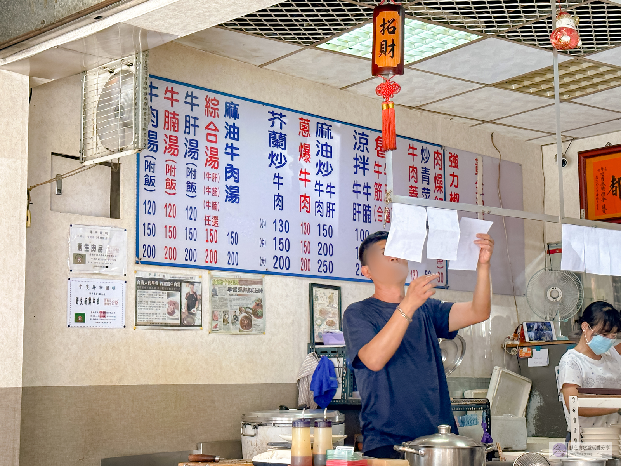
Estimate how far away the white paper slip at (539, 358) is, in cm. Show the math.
Endpoints: (528, 358), (548, 358)
Physical span ≈ 18.5 cm
Span in pixels = 548 − 528 = 20 px
Focal length ≈ 700 px
Depth = focal length × physical span / span in pixels = 700 × 18.5 / 20 = 647.5 cm
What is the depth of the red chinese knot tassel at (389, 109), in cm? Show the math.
Endpoints: (391, 76), (386, 151)
Physical span ≈ 35.7 cm
Span in pixels = √((391 − 386)² + (151 − 76)²) = 75 px
Depth = focal length × physical span / span in pixels = 700 × 35.7 / 75 = 333.2 cm
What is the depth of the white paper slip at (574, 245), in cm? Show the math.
Endpoints: (574, 225), (572, 271)
Physical span ≈ 25.1 cm
Span in pixels = √((574 − 572)² + (271 − 225)²) = 46 px
Depth = focal length × physical span / span in pixels = 700 × 25.1 / 46 = 382.0 cm
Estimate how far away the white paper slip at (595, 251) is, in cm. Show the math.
Endpoints: (595, 227), (597, 274)
Physical span ≈ 25.8 cm
Span in pixels = √((597 − 595)² + (274 − 227)²) = 47 px
Depth = focal length × physical span / span in pixels = 700 × 25.8 / 47 = 384.3 cm
